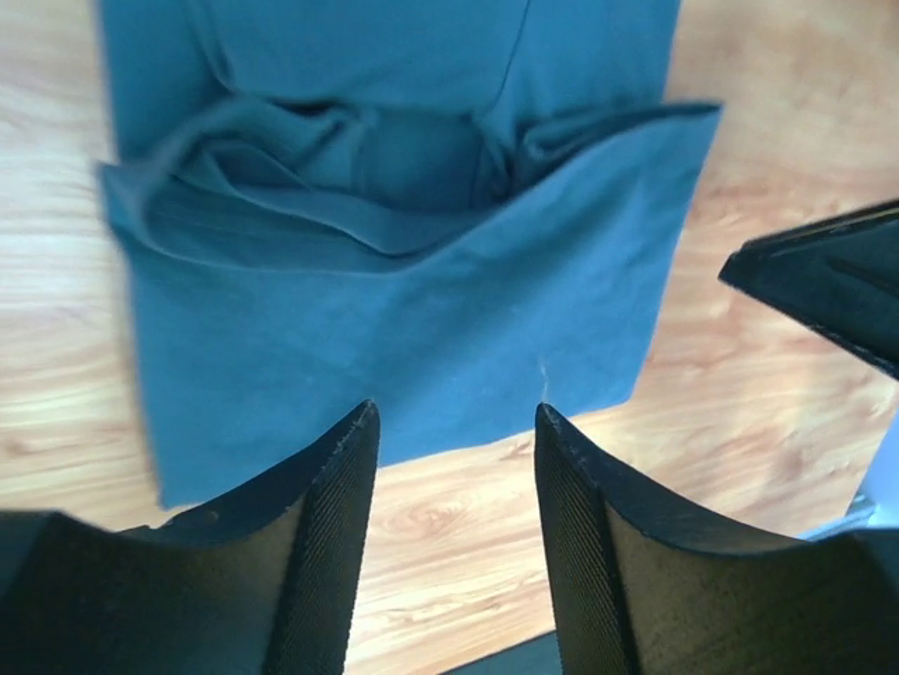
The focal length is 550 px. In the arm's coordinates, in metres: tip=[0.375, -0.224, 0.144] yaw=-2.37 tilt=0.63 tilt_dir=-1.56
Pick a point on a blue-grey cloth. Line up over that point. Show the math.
Blue-grey cloth: at (413, 207)
Going straight down, the gripper lands at: (340, 290)
Offset right in the picture ≈ 0.038 m
Offset up in the picture ≈ 0.033 m
Picture right, in the arm's axes = (cos(yaw), sin(yaw)) = (cos(-2.37), sin(-2.37)) = (-0.717, -0.697)
Picture up, in the arm's axes = (-sin(yaw), cos(yaw)) = (0.697, -0.717)
Move = offset right × picture right + offset up × picture up = 0.038 × (-0.717, -0.697) + 0.033 × (0.697, -0.717) = (-0.004, -0.050) m
Goal = tip + move = (0.375, -0.224) + (-0.004, -0.050) = (0.371, -0.274) m
Distance to move = √((-0.004)² + (-0.050)²) = 0.050 m
Lined up before the move (within 0.02 m)? 0.050 ≥ 0.02, so no
